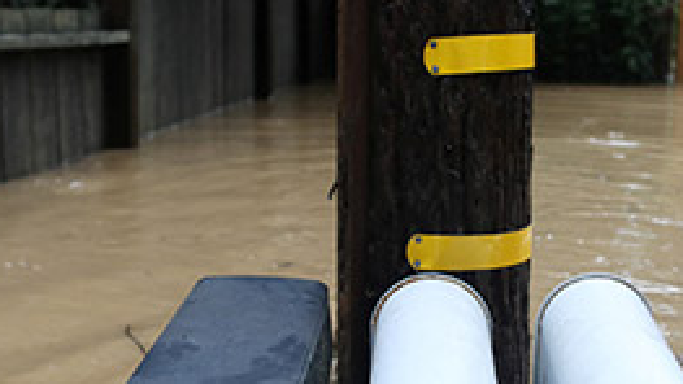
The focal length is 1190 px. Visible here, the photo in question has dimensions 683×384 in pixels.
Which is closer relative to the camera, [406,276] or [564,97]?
[406,276]

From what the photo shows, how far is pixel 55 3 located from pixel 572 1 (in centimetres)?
832

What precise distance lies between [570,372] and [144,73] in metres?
6.84

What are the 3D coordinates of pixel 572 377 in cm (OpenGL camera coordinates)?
(59, -47, -297)

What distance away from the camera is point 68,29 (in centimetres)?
807

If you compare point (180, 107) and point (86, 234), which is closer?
point (86, 234)

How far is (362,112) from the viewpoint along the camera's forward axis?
3.49 m

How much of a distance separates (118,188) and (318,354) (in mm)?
4206

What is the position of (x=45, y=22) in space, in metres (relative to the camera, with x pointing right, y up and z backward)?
(-1.83, 1.06, -7.72)

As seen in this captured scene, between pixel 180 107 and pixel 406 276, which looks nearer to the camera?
pixel 406 276

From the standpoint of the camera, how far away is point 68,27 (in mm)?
8084

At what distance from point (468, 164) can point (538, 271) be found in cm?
190

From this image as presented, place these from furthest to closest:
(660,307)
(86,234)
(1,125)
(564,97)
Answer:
1. (564,97)
2. (1,125)
3. (86,234)
4. (660,307)

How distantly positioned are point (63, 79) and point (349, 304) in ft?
16.7

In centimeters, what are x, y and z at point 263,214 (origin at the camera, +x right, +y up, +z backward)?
(-41, -12, -649)

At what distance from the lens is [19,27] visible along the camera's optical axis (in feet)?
24.1

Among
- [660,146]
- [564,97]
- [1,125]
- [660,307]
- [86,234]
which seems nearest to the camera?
[660,307]

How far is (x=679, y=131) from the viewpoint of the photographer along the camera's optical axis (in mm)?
10722

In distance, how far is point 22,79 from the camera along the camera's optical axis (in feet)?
25.0

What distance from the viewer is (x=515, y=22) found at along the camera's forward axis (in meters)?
3.43

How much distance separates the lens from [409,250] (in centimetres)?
351

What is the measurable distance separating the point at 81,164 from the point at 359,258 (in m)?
5.02

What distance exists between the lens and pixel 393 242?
3.53 metres
